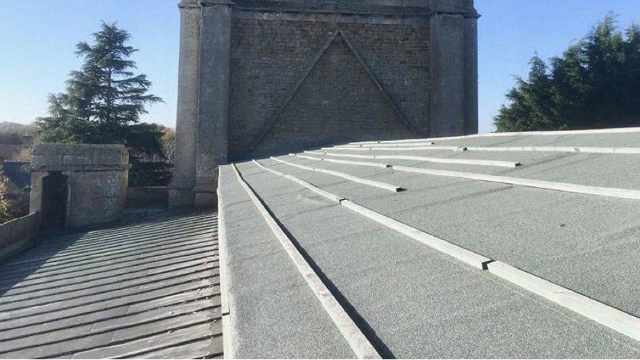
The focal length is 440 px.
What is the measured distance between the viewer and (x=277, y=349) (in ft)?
3.74

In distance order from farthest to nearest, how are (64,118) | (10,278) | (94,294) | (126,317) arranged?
(64,118), (10,278), (94,294), (126,317)

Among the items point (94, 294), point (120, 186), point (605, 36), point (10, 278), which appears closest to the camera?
point (94, 294)

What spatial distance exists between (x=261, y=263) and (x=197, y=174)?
29.6ft

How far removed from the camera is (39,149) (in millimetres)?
10148

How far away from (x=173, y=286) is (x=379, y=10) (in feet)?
32.0

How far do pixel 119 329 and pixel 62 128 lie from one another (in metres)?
21.8

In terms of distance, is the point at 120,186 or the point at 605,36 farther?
the point at 605,36

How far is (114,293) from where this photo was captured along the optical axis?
330 cm

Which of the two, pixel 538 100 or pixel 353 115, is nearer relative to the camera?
pixel 353 115

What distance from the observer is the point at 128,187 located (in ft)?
41.7

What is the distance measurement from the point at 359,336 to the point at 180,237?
4.35 m

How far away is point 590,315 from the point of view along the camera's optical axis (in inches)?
39.4

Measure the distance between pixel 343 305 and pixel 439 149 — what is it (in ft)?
11.6

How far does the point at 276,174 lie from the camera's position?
605cm

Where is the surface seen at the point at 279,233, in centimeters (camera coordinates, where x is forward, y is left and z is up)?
(244, 22, -30)

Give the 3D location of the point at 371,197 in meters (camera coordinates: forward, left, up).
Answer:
(3.00, -0.35, -0.12)

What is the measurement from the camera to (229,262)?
206cm

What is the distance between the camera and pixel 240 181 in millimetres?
5973

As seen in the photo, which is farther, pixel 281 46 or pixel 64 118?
pixel 64 118

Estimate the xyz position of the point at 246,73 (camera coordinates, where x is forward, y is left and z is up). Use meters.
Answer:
(10.89, 1.80, 2.62)

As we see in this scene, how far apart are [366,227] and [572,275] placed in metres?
1.14

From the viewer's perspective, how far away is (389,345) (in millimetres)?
1064
